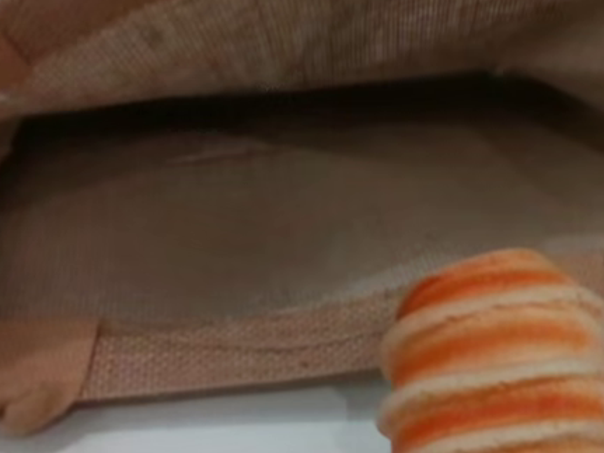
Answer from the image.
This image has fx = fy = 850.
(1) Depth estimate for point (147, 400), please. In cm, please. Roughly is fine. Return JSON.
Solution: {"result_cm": 25}
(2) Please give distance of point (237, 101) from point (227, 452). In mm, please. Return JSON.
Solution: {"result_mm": 156}
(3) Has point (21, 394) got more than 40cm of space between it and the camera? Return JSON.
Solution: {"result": false}
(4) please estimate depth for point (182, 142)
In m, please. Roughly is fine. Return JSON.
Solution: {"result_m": 0.33}
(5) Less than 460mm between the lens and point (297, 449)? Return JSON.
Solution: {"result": true}
